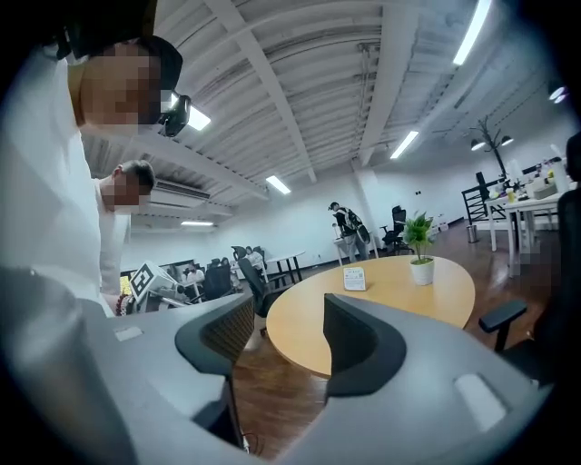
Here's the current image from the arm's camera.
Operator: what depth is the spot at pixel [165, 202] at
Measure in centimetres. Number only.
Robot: 281
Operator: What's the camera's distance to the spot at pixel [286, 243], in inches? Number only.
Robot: 197
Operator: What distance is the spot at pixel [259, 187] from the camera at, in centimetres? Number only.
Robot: 460
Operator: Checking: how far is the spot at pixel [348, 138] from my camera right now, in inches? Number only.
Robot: 120
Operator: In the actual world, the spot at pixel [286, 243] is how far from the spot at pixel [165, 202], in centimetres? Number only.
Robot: 401
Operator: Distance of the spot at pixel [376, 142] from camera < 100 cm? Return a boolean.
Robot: False
